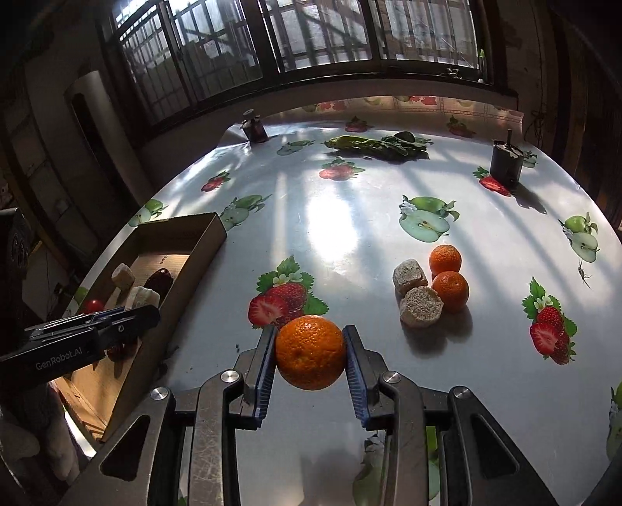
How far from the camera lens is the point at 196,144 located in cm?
140.7

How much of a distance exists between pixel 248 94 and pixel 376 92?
0.722 metres

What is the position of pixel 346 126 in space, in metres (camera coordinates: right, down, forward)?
(0.101, -0.368, 0.535)

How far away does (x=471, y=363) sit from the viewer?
0.140m

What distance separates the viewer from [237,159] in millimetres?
532

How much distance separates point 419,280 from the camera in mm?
175

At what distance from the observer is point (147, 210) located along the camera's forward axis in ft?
1.416

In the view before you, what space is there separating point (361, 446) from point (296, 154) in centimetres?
49.3

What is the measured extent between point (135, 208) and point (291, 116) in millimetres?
1658

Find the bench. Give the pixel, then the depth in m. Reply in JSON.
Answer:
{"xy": [349, 202], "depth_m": 0.301}

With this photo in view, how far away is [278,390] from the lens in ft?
0.536

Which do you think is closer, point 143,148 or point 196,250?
point 196,250

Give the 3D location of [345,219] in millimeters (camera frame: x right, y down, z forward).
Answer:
(45, -59, 279)

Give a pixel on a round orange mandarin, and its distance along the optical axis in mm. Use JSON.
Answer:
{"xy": [310, 352], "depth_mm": 97}

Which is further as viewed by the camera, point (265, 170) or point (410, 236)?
point (265, 170)

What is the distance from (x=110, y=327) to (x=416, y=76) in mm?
1362

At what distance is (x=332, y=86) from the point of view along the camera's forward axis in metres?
0.962

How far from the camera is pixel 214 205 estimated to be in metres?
0.387

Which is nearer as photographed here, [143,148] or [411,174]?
[411,174]
